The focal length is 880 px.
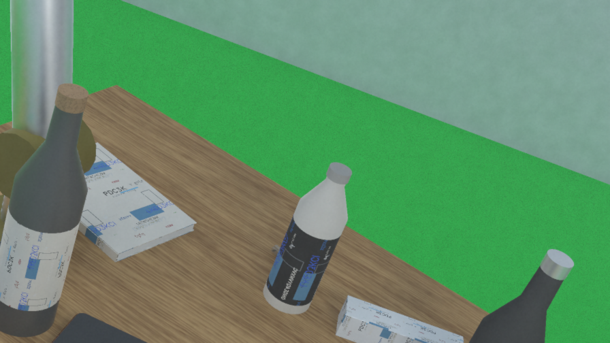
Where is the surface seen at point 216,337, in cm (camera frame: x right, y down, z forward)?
(-11.0, 20.7, 109.9)

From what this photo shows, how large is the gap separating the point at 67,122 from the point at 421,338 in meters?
0.56

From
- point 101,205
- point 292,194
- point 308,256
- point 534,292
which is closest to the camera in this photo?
point 534,292

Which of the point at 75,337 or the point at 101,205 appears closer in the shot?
the point at 75,337

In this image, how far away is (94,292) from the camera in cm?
109.2

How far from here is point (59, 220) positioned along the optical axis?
0.92m

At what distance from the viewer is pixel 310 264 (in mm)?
1144

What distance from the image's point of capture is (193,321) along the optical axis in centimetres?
110.9

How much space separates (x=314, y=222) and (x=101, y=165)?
0.37m

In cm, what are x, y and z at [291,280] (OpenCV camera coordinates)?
(-1.8, 14.3, 115.9)

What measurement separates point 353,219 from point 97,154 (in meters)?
1.64

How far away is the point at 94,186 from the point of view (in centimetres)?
125.3

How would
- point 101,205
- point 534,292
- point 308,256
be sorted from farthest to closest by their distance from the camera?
point 101,205
point 308,256
point 534,292

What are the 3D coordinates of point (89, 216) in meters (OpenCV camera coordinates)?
(-0.291, 0.061, 1.192)

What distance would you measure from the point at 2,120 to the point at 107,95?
1304 millimetres

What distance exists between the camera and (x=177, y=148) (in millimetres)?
1445

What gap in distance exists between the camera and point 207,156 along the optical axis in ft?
4.78

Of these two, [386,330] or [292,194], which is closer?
[386,330]

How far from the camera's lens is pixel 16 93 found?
3.308 ft

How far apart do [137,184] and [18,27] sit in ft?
1.23

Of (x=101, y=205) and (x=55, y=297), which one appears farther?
(x=101, y=205)

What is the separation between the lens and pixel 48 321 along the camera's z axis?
1.00 metres

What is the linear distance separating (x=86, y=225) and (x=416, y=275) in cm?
51.1
